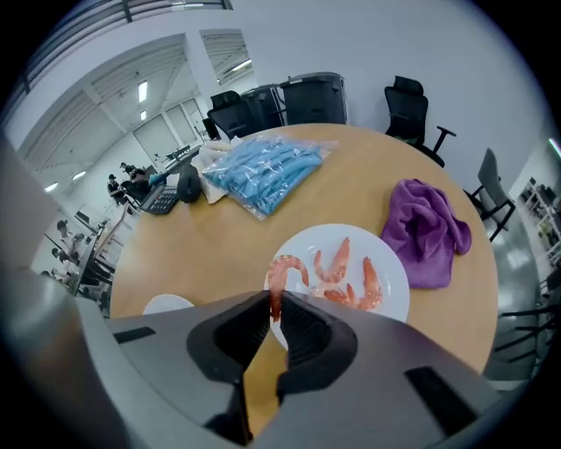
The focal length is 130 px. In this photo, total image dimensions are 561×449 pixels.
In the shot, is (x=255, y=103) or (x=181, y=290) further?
(x=255, y=103)

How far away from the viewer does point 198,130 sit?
4.250 m

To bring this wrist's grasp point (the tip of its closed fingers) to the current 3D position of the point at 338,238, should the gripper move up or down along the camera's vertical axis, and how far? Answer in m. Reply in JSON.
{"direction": "up", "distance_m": 0.039}

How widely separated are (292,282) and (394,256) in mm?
122

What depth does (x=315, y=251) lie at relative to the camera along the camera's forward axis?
151 millimetres

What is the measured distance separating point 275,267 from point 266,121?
1.896 metres

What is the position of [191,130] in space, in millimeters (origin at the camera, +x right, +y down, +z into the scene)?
(-3616, -4067, 4281)

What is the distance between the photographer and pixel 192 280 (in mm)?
169

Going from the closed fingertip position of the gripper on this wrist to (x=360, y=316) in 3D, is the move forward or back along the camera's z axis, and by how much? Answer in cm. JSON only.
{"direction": "back", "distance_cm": 5.0}

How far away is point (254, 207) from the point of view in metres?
0.211

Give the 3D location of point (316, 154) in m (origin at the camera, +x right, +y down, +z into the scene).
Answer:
(0.085, -0.153, 0.257)

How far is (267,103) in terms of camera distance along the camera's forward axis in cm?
127.5

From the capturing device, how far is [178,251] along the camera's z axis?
210mm

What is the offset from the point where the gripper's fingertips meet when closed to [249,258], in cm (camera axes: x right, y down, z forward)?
(-3.0, -1.0, 6.6)

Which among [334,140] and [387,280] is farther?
[334,140]

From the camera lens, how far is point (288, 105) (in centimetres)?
109.7

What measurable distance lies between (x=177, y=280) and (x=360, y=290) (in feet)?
0.830

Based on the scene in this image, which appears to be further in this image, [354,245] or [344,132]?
[344,132]

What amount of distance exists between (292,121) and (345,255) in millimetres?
1614

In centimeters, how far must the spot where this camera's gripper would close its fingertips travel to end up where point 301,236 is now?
7.8

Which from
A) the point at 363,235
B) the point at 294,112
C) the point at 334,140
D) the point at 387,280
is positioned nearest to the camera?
the point at 387,280

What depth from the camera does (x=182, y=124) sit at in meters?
3.958

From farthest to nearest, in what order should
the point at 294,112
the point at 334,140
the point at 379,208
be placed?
the point at 294,112
the point at 334,140
the point at 379,208

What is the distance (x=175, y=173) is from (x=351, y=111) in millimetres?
2498

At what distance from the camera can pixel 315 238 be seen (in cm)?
15.8

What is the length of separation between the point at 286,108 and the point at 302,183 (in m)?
1.502

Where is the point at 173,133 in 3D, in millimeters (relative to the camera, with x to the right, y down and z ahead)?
(-4236, -3778, 3892)
